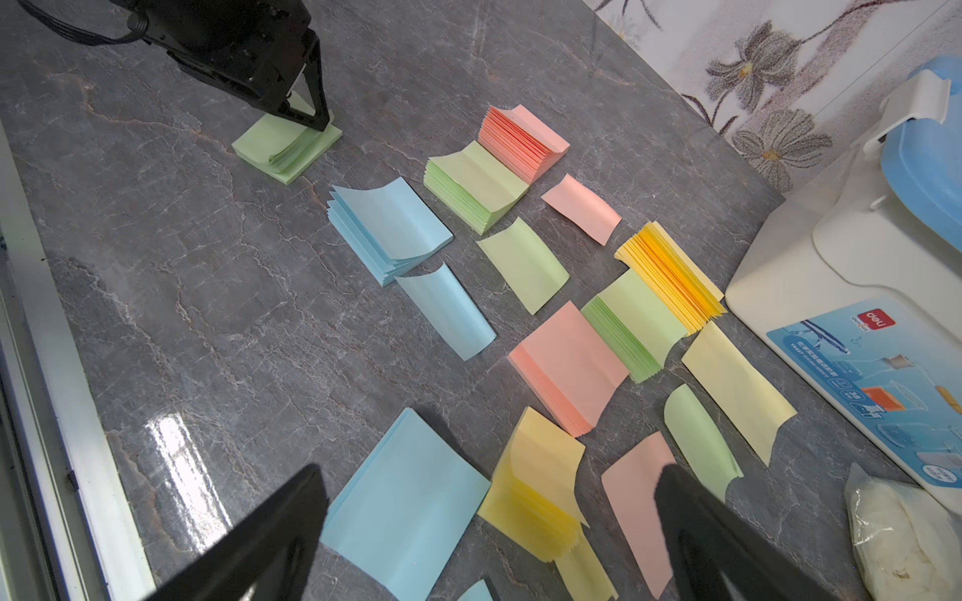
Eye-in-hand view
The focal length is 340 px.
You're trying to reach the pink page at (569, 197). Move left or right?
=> right
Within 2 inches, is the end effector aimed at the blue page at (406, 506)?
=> nope
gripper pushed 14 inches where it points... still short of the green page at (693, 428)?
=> nope
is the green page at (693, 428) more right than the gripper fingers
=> yep
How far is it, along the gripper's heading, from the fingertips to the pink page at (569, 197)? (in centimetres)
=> approx. 32.1 centimetres
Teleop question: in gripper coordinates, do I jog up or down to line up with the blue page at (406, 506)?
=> down
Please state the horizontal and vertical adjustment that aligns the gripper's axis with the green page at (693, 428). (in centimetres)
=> right: 17.3 centimetres / down: 14.1 centimetres
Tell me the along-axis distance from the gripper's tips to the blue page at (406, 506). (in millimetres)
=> approx. 71 millimetres
